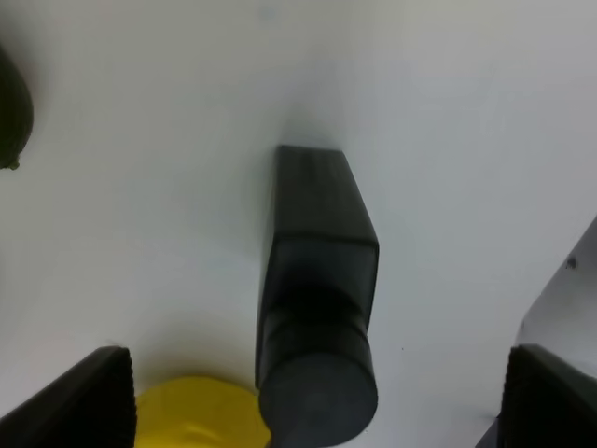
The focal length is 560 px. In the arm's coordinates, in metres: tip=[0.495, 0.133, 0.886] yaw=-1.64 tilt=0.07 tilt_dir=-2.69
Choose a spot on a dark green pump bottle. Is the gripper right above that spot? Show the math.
Dark green pump bottle: at (322, 206)
Where the gripper would land: (308, 259)
Error right in the image ≈ 0.006 m
Error up in the image ≈ 0.005 m
Image right, in the arm's axes = (cos(yaw), sin(yaw)) = (cos(-1.64), sin(-1.64)) = (-0.069, -0.998)
Image up, in the arm's axes = (-sin(yaw), cos(yaw)) = (0.998, -0.069)
Move = error right * image right + error up * image up = 0.006 * (-0.069, -0.998) + 0.005 * (0.998, -0.069) = (0.005, -0.006) m
Goal = tip + move = (0.495, 0.133) + (0.005, -0.006) = (0.500, 0.127) m
Length of the move = sqrt(0.005^2 + (-0.006)^2) = 0.008 m
Lined up (within 0.02 m)? 0.008 < 0.02, so yes
